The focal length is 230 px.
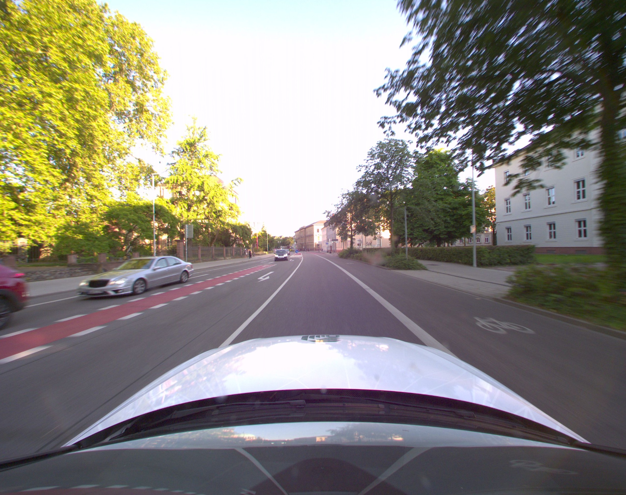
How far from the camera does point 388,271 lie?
15.0 meters

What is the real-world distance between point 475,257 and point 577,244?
725 inches

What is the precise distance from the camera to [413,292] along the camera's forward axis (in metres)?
7.93

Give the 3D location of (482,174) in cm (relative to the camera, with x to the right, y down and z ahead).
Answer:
(477, -204, 677)

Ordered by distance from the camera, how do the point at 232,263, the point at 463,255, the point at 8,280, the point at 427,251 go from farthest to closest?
1. the point at 232,263
2. the point at 427,251
3. the point at 463,255
4. the point at 8,280

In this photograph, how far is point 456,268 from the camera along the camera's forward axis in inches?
620

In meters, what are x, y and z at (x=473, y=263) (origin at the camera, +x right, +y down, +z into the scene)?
(11.42, 1.26, 17.19)

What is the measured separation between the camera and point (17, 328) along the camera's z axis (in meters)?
5.10

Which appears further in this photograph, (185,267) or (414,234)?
(414,234)

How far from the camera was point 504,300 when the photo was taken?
6.30 metres

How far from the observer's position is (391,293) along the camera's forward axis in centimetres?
783

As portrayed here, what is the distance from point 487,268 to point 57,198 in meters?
44.7

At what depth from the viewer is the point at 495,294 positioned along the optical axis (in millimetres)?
7302

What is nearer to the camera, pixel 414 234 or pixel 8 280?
pixel 8 280

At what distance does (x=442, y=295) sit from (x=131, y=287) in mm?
10621

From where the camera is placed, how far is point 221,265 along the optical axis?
25767mm

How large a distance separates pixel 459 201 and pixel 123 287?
30.0 meters

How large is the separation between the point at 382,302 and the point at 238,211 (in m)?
41.0

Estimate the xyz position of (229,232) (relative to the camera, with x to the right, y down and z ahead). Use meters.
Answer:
(-19.34, -3.03, 51.23)

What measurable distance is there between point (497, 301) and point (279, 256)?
27.3 meters

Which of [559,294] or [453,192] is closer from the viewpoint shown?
[559,294]

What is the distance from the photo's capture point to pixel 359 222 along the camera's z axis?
3136cm

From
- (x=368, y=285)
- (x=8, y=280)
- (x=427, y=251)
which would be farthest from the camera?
(x=427, y=251)
